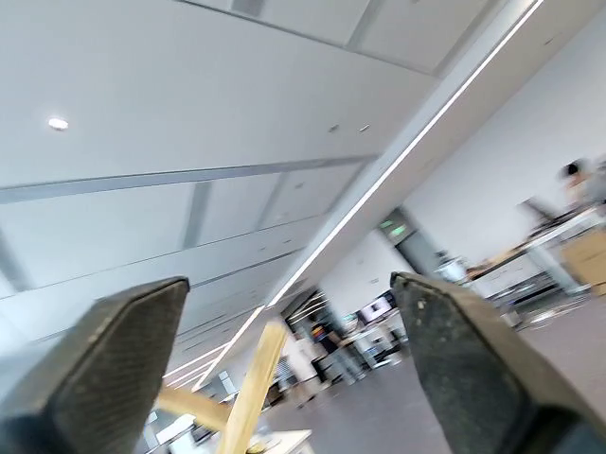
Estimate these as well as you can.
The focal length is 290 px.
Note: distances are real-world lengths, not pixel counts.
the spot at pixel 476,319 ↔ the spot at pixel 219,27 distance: 1.754 m
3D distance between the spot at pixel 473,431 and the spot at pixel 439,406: 0.012 m
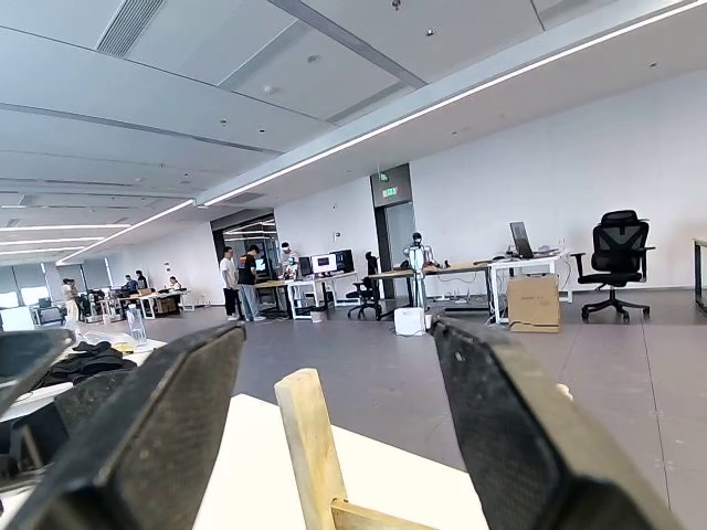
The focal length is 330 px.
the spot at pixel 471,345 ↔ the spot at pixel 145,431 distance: 0.067 m
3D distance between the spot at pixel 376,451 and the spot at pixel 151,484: 0.450 m
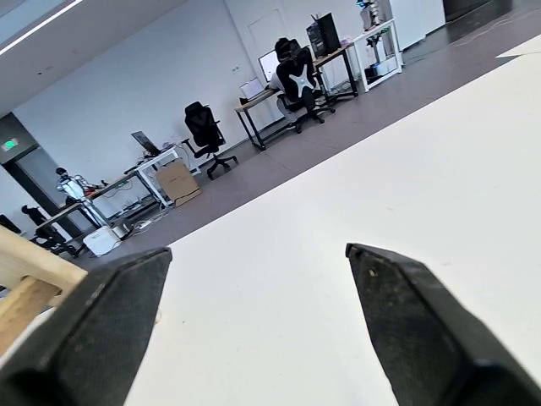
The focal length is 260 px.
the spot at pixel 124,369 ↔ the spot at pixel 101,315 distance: 0.017 m
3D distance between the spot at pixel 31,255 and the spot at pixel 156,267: 0.181 m
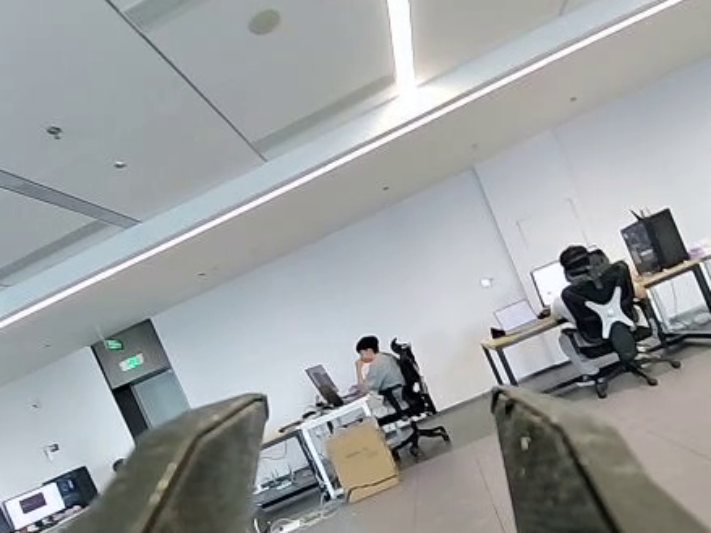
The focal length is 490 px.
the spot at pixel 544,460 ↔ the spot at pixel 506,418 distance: 0.017 m
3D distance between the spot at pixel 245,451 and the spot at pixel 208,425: 0.013 m
